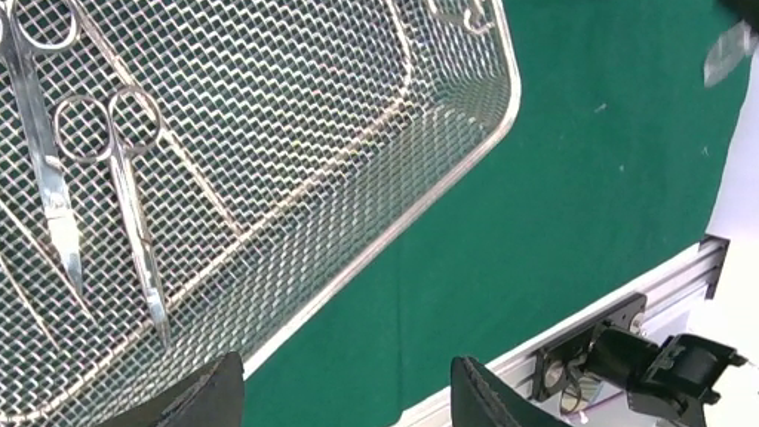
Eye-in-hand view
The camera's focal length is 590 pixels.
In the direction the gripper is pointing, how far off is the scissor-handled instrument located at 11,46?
14.0 cm.
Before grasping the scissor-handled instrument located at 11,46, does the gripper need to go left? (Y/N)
Y.
